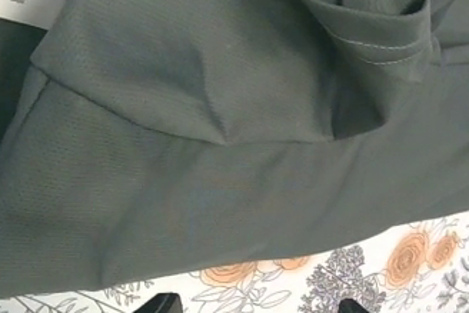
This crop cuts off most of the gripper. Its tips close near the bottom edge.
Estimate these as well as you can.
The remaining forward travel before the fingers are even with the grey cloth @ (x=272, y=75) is 3.9 inches.
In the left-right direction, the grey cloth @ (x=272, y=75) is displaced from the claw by 0.2 inches right.
